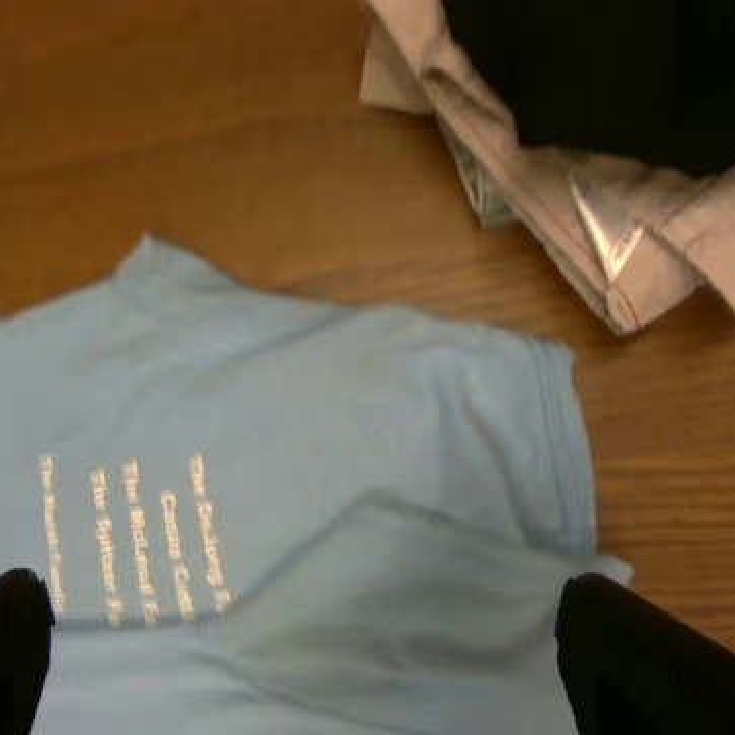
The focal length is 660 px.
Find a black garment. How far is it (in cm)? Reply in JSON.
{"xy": [668, 82], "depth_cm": 23.6}
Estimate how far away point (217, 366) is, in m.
0.378
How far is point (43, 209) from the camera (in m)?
0.414
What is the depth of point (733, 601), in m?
0.316
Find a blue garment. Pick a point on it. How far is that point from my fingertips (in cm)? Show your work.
Where the fingertips would meet: pixel (301, 608), depth ~ 9.5 cm
Blue garment: pixel (119, 439), depth ~ 38.2 cm
Ahead = object depth - fingertip depth = 38.2 - 9.5 = 28.7 cm
Right of the fingertips ~ -10.5 cm
Down from the fingertips ~ 0.9 cm
Straight-line distance = sqrt(ahead**2 + right**2 + down**2) = sqrt(28.7**2 + (-10.5)**2 + 0.9**2) = 30.6 cm
